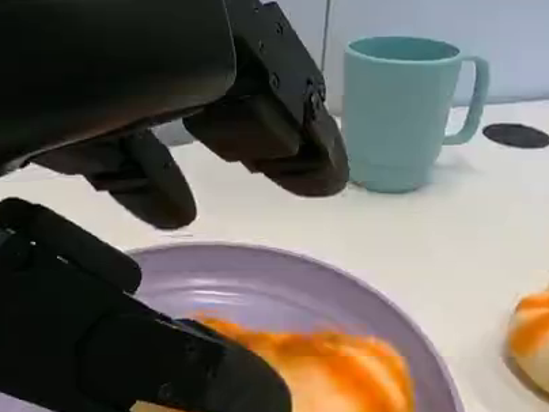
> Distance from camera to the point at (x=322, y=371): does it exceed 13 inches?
No.
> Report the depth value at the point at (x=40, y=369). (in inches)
3.4 inches.
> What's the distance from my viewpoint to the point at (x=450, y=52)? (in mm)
371 millimetres.
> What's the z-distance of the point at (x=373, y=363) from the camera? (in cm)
18.1 centimetres.
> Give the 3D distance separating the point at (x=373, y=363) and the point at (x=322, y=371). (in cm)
1.9 centimetres.
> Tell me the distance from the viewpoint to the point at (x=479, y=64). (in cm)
37.4 centimetres.
